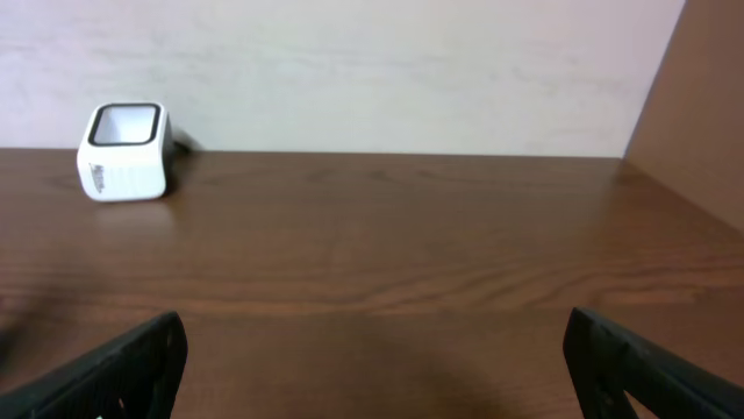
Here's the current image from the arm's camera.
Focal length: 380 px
From the tips of the fingers, how far is it to the scanner? Round it. Reply in plain English. Answer: 0.44 m in a straight line.
